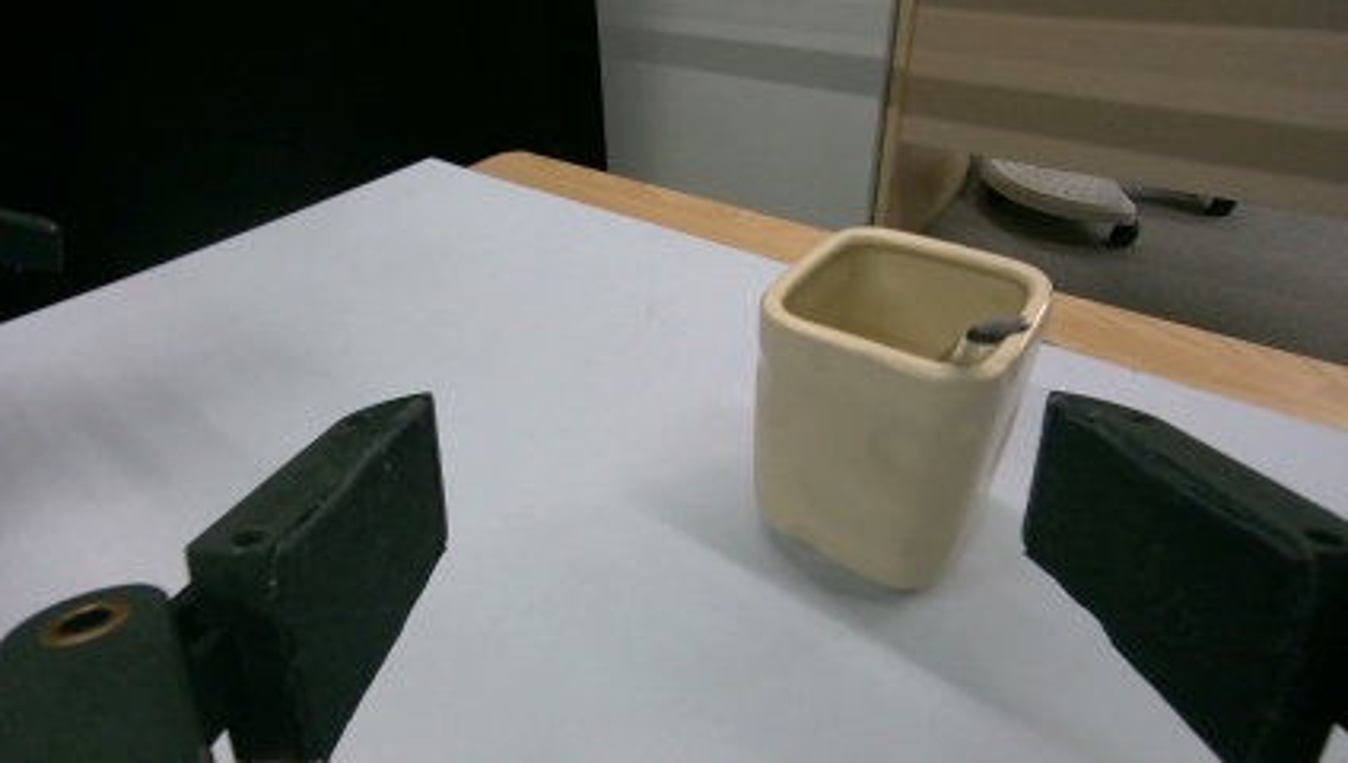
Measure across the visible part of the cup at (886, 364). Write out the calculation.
True span ≈ 12.6 cm
Opposite edges: (823, 555), (928, 239)
Span in the image = √((928 - 823)² + (555 - 239)²) = 333 px
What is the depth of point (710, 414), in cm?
34.9
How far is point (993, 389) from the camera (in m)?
0.20
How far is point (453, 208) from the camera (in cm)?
57.4
